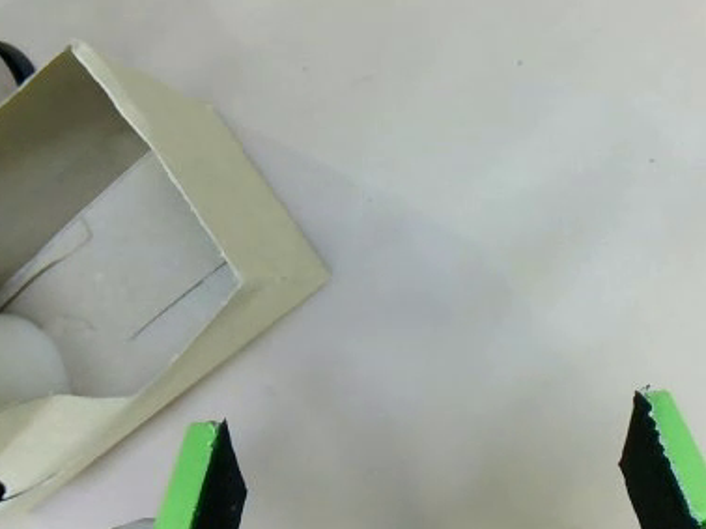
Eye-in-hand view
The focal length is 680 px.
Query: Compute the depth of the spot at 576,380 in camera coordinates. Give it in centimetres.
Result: roughly 22.8 cm
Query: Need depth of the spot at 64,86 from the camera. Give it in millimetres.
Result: roughly 185 mm
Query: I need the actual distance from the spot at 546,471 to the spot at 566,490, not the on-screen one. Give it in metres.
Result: roughly 0.011 m
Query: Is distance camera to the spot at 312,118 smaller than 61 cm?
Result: yep
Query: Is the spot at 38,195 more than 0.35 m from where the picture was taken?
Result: nope
